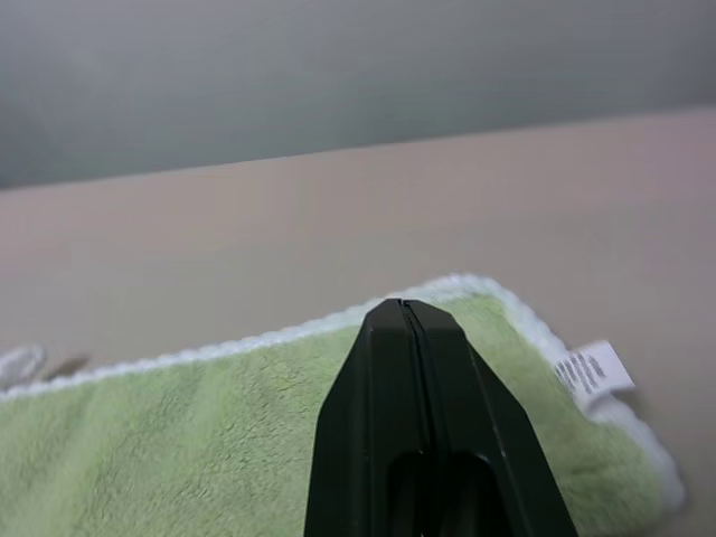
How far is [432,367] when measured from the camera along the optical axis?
6.8 centimetres

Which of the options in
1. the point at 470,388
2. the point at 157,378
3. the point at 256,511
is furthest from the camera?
the point at 157,378

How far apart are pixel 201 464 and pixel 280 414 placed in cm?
2.8

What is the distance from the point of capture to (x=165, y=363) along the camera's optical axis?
18.1 centimetres

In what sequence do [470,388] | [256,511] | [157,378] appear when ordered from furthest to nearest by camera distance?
[157,378] → [256,511] → [470,388]

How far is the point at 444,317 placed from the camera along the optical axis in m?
0.08

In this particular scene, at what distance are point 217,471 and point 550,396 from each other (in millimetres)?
106

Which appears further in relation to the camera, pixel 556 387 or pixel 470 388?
pixel 556 387

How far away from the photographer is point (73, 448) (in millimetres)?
155

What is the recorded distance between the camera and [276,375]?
0.16 m

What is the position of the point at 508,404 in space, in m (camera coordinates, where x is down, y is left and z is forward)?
(0.020, -0.023, 0.066)

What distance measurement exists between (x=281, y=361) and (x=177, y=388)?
41 millimetres

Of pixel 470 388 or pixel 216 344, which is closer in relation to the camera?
pixel 470 388

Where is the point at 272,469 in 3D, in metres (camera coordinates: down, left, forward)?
(0.061, 0.024, 0.132)

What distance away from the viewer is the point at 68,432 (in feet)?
0.53

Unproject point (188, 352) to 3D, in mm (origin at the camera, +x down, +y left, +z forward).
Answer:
(36, 69, 186)

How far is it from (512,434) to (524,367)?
0.10 m

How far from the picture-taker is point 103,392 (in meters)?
0.17

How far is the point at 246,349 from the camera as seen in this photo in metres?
0.18

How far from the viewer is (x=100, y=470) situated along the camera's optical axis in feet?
0.47

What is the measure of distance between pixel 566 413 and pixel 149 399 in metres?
0.14

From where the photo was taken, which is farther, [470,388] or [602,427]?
[602,427]
